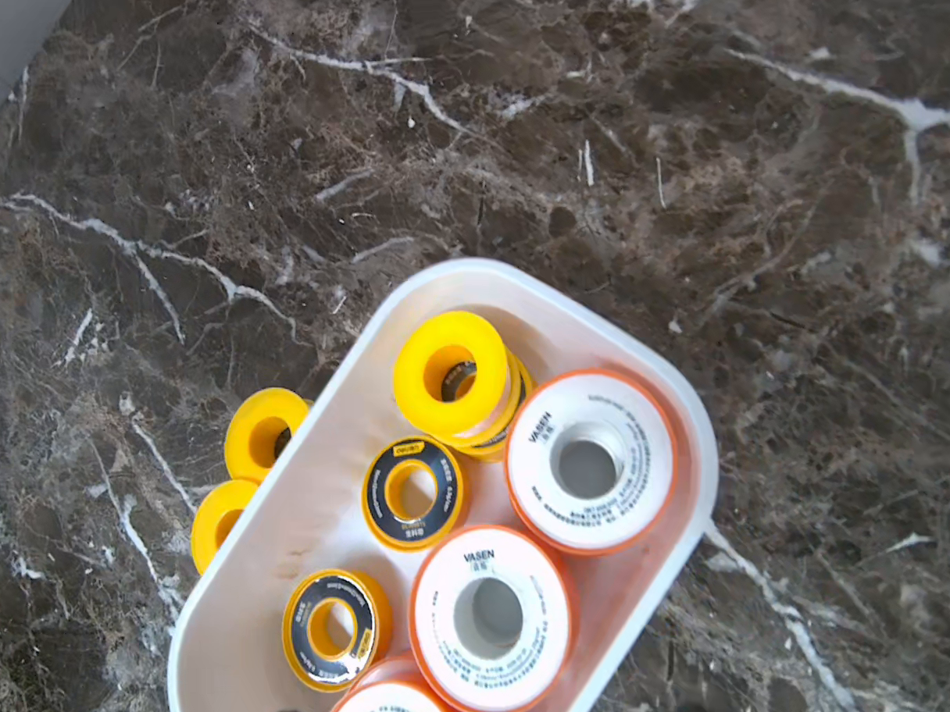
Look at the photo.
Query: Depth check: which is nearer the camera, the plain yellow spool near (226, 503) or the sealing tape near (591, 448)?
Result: The sealing tape
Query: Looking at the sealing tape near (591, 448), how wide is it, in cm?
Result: 7.0 centimetres
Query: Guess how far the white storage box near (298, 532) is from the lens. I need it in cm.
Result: 27.4 centimetres
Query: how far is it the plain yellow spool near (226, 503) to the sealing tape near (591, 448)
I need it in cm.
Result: 20.2 centimetres
